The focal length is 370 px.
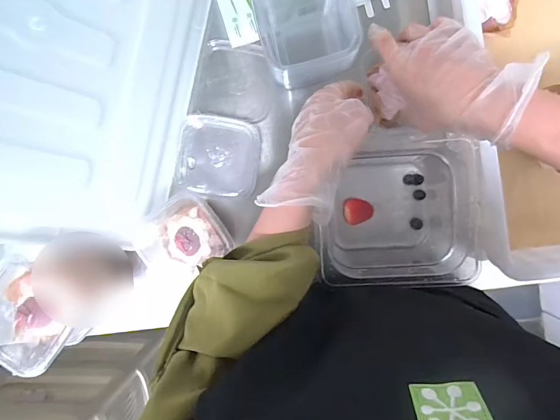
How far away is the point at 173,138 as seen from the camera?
1.543 feet

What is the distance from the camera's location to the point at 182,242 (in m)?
0.419

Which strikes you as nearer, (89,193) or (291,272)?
(291,272)

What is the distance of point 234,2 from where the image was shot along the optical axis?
1.545 feet

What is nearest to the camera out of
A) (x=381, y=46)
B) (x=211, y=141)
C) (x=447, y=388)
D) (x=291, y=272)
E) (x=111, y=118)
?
(x=447, y=388)

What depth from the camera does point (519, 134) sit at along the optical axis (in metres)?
0.291

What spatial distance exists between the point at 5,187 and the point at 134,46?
0.678ft

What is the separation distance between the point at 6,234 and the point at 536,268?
56.6cm

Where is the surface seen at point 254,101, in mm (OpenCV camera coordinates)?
(-34, -145, 496)

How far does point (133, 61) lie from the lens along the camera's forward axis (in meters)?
0.425

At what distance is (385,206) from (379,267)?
0.099 metres

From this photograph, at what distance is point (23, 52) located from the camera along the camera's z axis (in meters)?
0.358

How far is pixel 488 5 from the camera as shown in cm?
40.5

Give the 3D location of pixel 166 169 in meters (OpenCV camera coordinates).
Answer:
(-0.145, -0.051, 0.470)

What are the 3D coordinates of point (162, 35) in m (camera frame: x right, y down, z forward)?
(-0.139, -0.207, 0.438)

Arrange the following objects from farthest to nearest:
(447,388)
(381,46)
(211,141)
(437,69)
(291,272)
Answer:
(211,141), (381,46), (437,69), (291,272), (447,388)

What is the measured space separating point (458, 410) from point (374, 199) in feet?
1.056

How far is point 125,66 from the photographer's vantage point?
42.0cm

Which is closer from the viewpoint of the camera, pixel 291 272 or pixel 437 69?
pixel 291 272

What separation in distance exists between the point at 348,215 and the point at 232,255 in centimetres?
21.3

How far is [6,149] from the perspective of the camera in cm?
37.1

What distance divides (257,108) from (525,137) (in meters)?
0.316

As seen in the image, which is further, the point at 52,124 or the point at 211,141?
the point at 211,141
